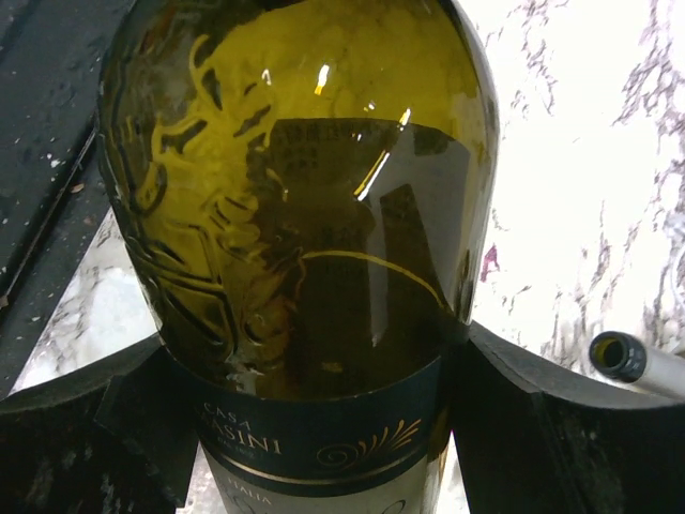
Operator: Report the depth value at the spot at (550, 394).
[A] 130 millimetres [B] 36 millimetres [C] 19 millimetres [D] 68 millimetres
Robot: D
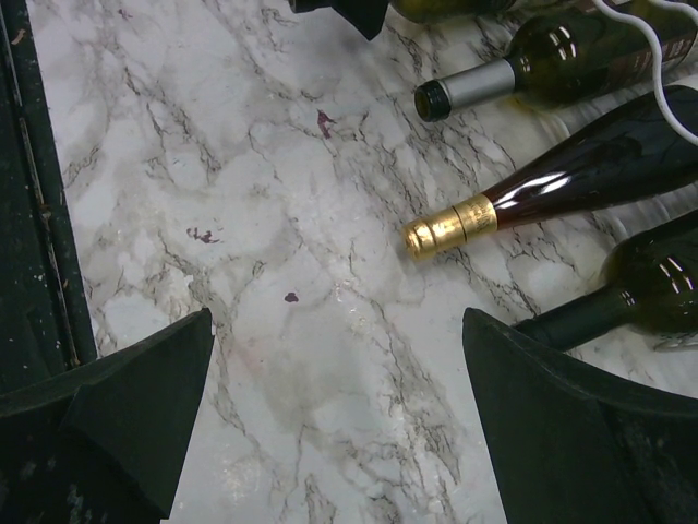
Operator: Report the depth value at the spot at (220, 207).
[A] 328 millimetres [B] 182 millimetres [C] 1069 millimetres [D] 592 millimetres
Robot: A
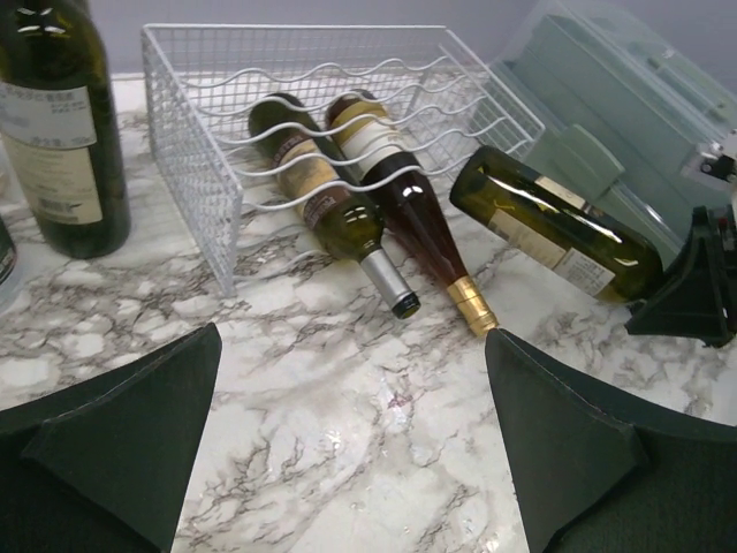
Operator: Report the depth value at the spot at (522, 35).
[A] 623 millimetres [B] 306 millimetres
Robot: A
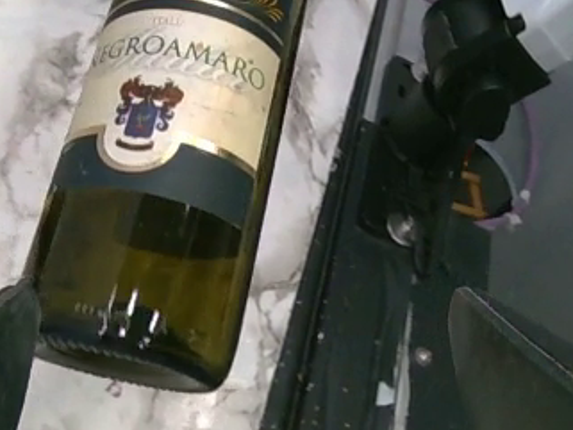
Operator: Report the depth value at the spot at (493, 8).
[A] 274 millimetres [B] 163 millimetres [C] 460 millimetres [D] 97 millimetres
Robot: C
